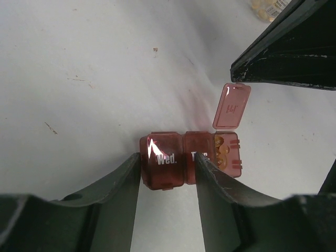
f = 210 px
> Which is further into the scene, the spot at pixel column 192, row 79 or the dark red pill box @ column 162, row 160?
the spot at pixel column 192, row 79
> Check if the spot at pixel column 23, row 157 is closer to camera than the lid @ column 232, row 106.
yes
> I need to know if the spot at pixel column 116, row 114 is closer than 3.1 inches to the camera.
no
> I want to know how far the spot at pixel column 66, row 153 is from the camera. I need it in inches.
5.3 inches
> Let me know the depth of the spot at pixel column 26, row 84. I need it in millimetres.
131 millimetres
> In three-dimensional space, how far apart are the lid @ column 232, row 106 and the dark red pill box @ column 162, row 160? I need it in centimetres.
7.1 centimetres
